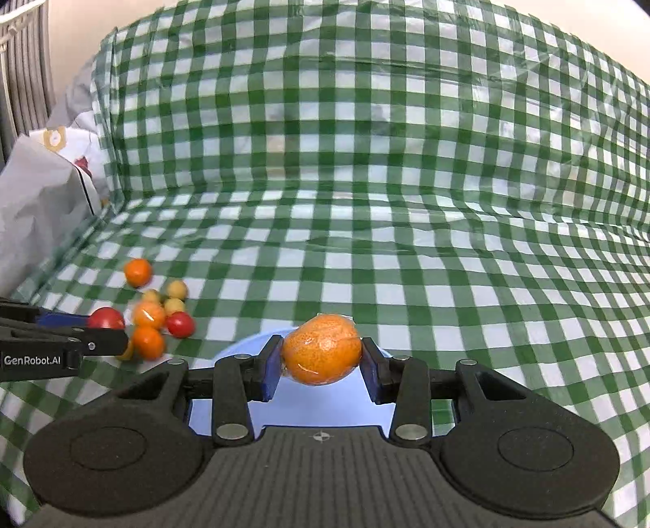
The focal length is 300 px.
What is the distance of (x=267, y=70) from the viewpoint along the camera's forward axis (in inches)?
17.20

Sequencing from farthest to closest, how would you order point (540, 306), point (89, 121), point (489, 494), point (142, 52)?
point (89, 121) > point (142, 52) > point (540, 306) > point (489, 494)

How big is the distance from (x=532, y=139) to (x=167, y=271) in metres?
0.679

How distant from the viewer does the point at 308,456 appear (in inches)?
1.97

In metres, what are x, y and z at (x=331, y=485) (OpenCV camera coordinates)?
(0.002, 0.037, 0.043)

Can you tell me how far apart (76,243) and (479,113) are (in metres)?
0.770

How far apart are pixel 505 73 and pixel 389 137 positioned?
279 mm

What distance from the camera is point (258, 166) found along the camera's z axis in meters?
0.533

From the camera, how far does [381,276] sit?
373 millimetres

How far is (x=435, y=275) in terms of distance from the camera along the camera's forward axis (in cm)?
37.2

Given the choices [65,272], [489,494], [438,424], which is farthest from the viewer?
[65,272]

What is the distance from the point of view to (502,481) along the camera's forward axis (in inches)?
1.44

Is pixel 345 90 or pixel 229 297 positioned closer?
pixel 229 297

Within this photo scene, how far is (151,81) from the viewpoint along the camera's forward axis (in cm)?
44.5

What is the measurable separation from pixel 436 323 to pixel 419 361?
0.810ft

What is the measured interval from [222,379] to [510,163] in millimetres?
610

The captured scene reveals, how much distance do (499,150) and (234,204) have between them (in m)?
0.505

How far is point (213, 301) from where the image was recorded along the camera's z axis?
13.72 inches

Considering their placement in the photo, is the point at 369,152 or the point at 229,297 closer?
the point at 229,297

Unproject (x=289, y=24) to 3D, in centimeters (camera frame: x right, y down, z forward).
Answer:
(-5.6, -43.6, 40.4)

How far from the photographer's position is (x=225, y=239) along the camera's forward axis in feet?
1.437

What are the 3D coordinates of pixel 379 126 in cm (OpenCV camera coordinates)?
(10.1, -25.3, 48.7)

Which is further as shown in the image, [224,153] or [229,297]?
[224,153]
